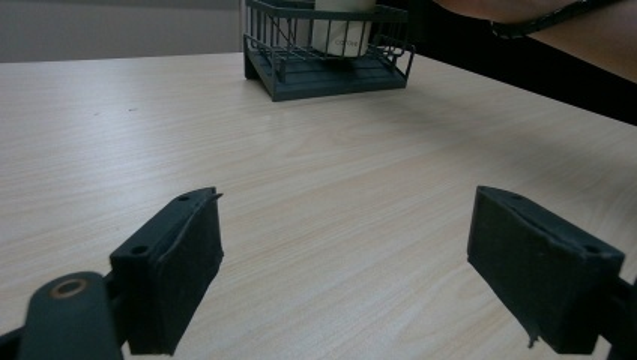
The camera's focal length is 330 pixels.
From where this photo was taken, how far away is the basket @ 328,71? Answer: The basket @ 328,71 appears at a camera distance of 18 in.
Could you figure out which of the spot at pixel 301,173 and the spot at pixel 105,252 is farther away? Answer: When the spot at pixel 301,173 and the spot at pixel 105,252 are compared by camera distance, the farther is the spot at pixel 301,173.
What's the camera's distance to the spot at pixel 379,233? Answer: Relative to the camera, the spot at pixel 379,233 sits at a depth of 9 in.
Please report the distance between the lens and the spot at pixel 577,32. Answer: From the viewpoint of this photo, the spot at pixel 577,32 is 11 in away.
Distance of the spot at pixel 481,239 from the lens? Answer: In this image, the depth of the spot at pixel 481,239 is roughly 4 in.
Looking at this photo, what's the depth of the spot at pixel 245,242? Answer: The spot at pixel 245,242 appears at a camera distance of 8 in.
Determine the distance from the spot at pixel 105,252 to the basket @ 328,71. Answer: In the real scene, the spot at pixel 105,252 and the basket @ 328,71 are separated by 14 in, point to point.
